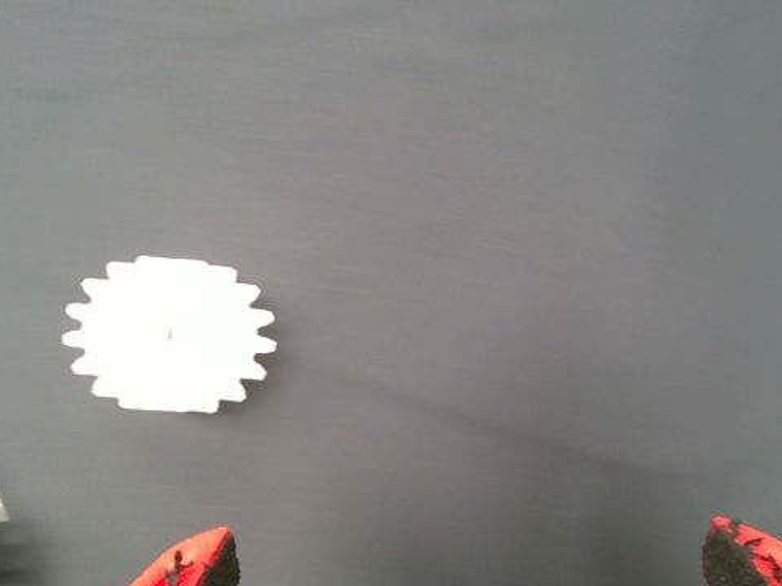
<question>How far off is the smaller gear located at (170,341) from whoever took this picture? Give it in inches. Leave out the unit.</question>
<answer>7.1</answer>
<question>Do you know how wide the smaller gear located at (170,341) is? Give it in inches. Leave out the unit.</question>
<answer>2.3</answer>
